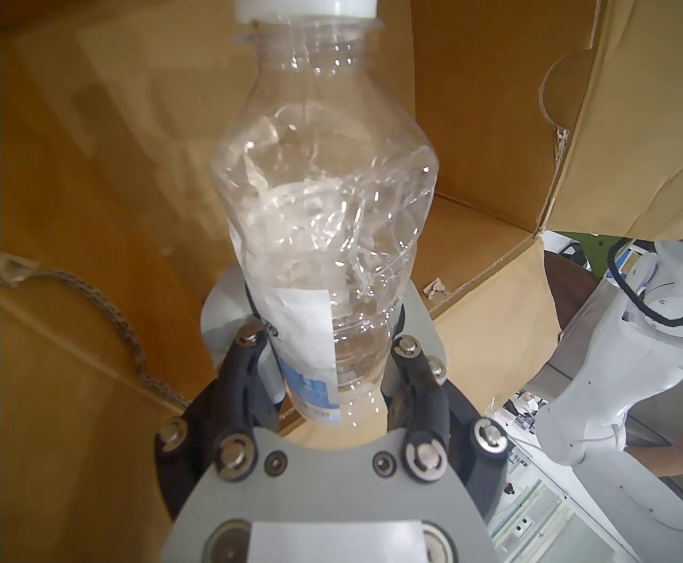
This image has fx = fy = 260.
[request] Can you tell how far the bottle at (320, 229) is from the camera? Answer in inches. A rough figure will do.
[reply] 3 in.
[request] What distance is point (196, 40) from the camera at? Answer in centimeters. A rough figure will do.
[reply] 16 cm.
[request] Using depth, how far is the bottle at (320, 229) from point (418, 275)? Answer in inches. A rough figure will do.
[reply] 7 in.
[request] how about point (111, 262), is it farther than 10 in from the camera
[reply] No.
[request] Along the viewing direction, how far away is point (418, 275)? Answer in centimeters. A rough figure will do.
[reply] 22 cm.
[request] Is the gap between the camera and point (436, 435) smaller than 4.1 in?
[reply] Yes.
